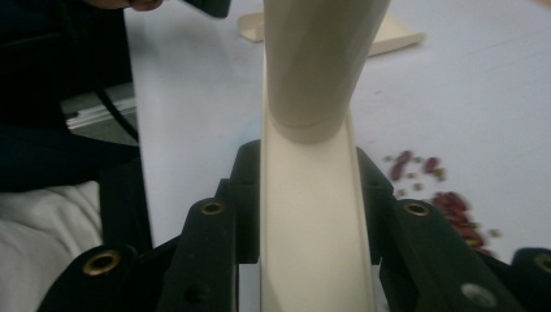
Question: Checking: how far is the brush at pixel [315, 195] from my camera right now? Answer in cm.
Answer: About 7.9 cm

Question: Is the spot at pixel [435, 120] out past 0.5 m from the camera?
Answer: Nope

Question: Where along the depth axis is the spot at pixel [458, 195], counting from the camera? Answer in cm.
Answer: About 20.3 cm

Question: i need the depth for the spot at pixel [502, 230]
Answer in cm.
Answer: About 18.7 cm

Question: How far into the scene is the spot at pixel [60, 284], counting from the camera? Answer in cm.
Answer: About 5.3 cm

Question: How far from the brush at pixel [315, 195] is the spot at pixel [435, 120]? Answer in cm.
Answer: About 21.7 cm

